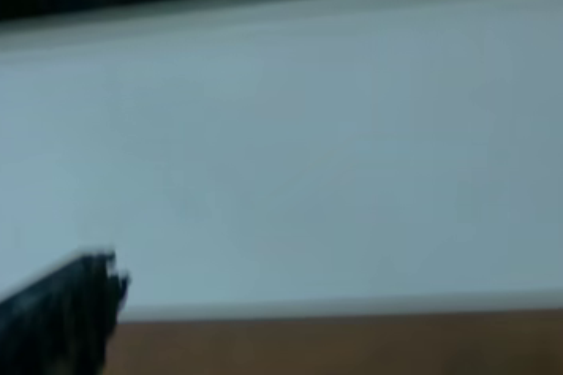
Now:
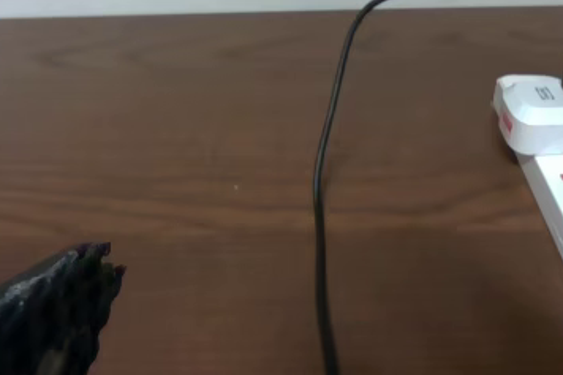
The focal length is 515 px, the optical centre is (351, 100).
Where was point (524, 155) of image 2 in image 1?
out of view
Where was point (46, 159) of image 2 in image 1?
out of view
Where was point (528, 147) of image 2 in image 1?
out of view
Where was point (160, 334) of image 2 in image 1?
out of view
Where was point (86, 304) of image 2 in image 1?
on the gripper
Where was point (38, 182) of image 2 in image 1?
out of view
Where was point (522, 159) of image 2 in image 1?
out of view
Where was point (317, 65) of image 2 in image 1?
out of view
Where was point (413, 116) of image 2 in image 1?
out of view
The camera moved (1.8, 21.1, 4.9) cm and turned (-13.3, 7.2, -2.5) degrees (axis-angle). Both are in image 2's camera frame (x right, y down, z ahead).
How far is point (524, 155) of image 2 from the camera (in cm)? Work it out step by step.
In image 1: out of view, so can't triangulate
Depth ≈ 34.6 cm
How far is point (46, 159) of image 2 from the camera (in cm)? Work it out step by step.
In image 1: out of view, so can't triangulate
Depth ≈ 39.0 cm
